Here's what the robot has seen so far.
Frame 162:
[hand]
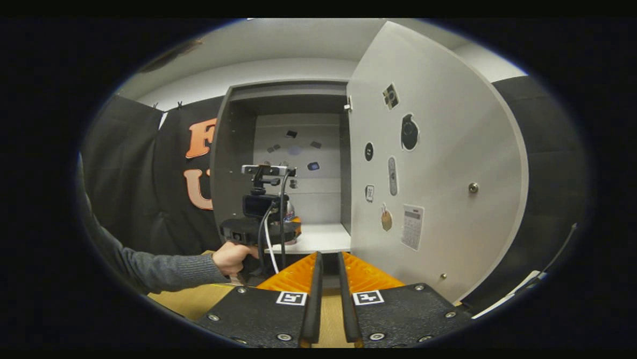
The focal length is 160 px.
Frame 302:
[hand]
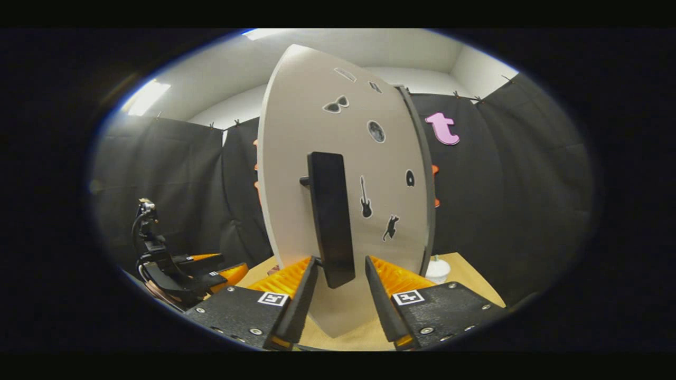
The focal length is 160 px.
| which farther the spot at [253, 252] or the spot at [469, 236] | spot at [253, 252] |
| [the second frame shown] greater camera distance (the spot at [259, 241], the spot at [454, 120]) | spot at [259, 241] |
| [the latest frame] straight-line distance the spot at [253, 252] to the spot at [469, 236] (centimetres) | 155.9 |
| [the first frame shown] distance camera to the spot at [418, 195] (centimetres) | 16.4 |
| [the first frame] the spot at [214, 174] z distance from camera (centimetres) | 39.5 |
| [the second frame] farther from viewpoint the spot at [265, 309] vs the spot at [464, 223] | spot at [464, 223] |
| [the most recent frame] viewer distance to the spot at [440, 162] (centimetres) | 75.6 |
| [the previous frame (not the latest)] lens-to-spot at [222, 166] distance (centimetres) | 44.0 |
